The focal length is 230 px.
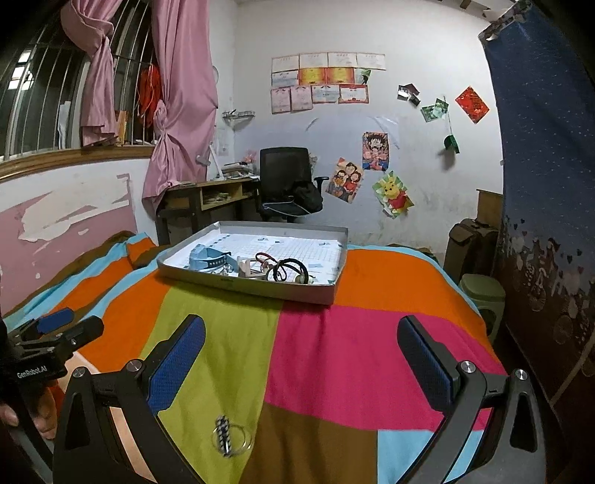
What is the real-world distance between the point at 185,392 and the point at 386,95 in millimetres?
2355

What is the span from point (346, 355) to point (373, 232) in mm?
1980

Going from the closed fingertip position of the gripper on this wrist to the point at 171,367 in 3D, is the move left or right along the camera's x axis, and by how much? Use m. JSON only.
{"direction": "left", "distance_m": 0.051}

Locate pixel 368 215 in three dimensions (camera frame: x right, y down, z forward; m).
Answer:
(0.646, -0.335, 2.061)

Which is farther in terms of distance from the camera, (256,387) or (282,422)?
(256,387)

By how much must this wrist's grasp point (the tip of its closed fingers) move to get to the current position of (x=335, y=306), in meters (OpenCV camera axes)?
(0.051, 0.042, 0.189)

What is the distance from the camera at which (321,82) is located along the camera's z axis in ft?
5.683

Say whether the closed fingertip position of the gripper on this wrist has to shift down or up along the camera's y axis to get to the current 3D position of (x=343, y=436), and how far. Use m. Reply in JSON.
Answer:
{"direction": "down", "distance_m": 0.151}

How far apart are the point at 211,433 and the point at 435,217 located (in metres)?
2.282

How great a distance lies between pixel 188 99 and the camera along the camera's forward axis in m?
1.214

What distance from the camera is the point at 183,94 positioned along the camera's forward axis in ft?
3.793

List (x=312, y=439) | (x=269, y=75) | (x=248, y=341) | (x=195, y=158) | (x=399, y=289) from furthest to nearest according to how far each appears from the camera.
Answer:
1. (x=269, y=75)
2. (x=195, y=158)
3. (x=399, y=289)
4. (x=248, y=341)
5. (x=312, y=439)

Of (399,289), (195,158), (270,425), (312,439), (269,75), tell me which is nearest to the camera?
(312,439)

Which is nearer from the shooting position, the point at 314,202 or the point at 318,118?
the point at 314,202

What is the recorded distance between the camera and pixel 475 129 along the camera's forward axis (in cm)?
150.1

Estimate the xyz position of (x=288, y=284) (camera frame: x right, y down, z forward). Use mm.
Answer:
(-15, 45, 306)

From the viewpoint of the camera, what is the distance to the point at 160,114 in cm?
106.8

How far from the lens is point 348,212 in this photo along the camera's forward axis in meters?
2.098

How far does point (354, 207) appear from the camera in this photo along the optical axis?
2071 millimetres

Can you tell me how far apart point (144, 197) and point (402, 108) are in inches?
85.60

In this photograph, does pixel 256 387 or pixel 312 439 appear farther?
pixel 256 387

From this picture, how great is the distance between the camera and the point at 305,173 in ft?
6.305

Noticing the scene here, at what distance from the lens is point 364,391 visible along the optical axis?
0.705 ft

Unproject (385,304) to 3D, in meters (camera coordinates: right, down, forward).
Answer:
(0.129, 0.079, 0.319)

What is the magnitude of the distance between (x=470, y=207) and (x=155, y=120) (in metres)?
2.732

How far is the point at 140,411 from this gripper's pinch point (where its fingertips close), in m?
0.100

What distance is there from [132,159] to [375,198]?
1.944 metres
